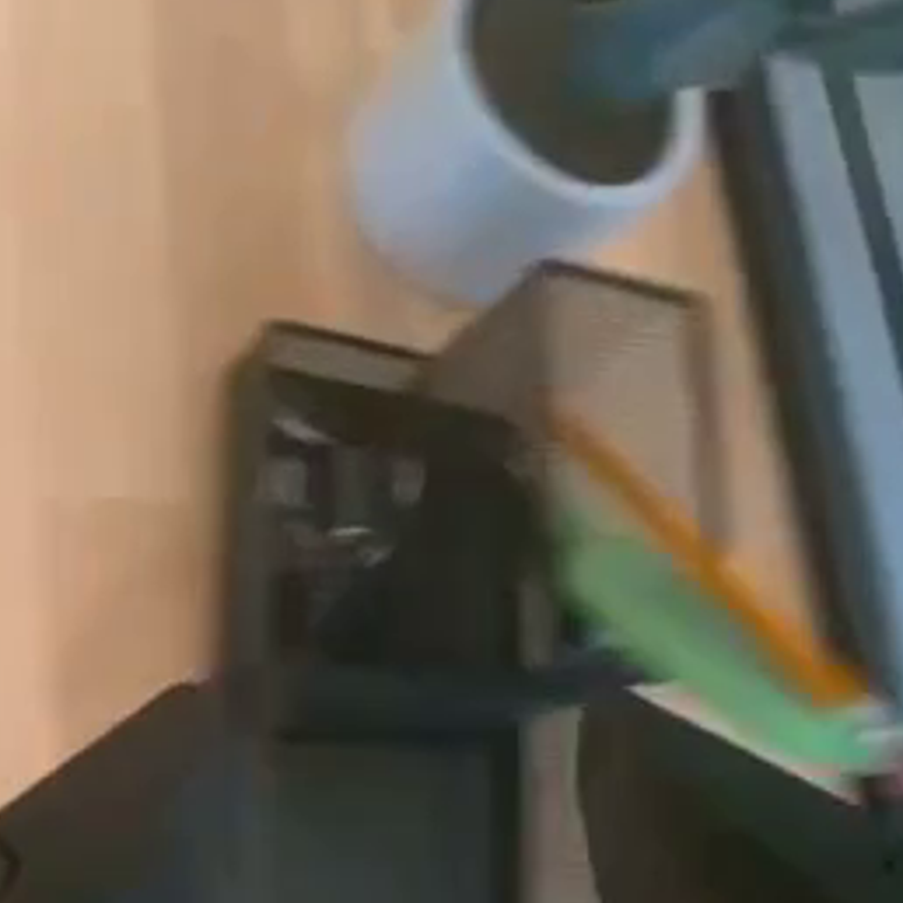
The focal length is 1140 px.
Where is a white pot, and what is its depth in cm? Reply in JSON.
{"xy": [467, 204], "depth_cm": 35.3}
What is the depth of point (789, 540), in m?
0.429
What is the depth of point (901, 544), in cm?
171.5
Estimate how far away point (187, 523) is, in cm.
33.9
